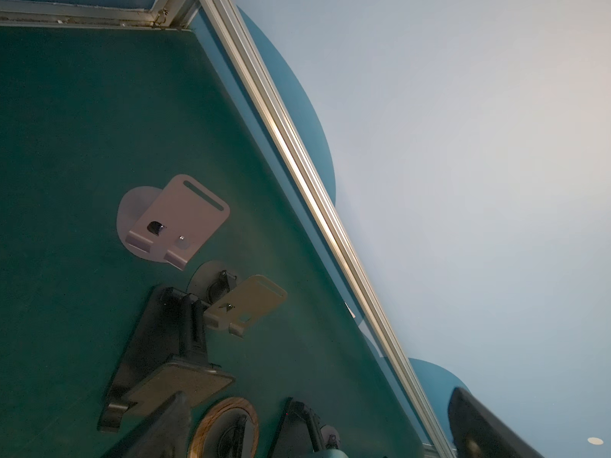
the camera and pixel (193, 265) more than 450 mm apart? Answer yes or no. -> no
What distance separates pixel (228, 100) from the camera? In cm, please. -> around 44.6 cm
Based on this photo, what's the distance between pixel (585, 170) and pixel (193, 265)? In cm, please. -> around 49.6 cm
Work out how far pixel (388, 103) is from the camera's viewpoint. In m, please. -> around 0.367 m
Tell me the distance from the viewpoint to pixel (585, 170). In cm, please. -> around 30.2 cm
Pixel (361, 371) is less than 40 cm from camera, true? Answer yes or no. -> no
